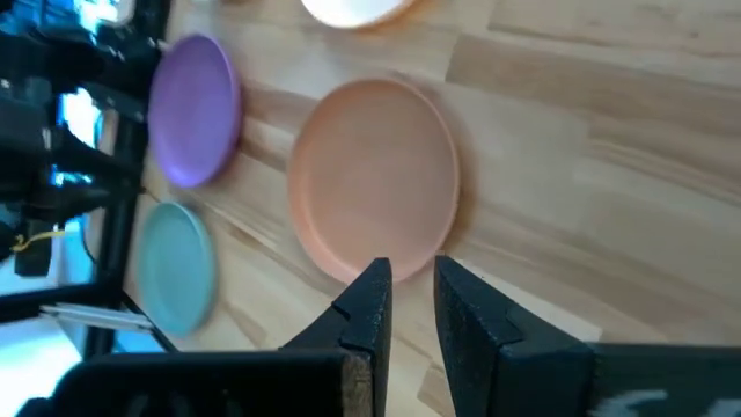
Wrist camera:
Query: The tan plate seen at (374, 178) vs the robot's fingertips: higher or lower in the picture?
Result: higher
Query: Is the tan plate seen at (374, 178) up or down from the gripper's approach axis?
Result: down
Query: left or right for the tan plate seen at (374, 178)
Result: left
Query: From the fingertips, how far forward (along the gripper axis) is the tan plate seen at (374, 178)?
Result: approx. 24.4 centimetres
